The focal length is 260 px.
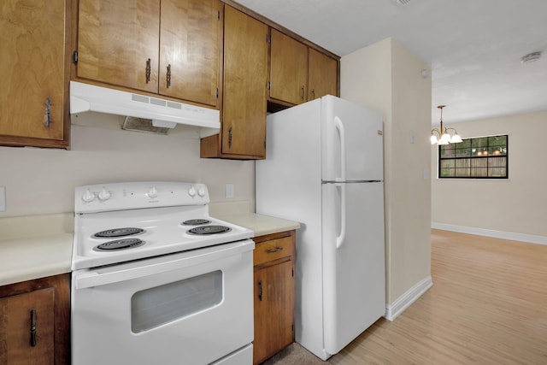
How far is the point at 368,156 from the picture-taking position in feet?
6.54

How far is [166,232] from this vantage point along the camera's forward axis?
4.79 ft

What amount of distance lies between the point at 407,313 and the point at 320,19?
261cm

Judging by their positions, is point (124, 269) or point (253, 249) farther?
point (253, 249)

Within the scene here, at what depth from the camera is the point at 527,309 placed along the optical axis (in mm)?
2395

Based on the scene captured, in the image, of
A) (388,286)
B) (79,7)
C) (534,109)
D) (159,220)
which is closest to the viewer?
(79,7)

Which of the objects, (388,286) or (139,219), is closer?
(139,219)

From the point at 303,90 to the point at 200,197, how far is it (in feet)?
4.23

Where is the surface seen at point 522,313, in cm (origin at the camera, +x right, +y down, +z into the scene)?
(224, 117, 232)

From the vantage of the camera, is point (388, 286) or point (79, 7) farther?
point (388, 286)

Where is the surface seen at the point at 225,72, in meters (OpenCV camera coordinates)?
(-0.34, -0.77, 1.80)

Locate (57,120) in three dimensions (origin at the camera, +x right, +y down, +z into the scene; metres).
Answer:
(-1.02, -0.30, 1.22)

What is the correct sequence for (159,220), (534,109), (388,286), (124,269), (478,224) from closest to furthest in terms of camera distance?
(124,269)
(159,220)
(388,286)
(534,109)
(478,224)

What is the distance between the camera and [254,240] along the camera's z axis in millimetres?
1587

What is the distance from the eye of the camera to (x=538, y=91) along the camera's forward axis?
11.8ft

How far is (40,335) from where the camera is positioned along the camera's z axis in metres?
0.96

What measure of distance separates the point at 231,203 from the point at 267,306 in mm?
866

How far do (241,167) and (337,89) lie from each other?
1288mm

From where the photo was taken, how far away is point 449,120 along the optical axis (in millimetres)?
5414

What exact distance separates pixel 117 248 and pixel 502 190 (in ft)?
21.4

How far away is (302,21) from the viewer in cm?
204

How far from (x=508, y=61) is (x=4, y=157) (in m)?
4.22

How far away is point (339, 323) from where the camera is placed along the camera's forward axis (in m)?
1.72
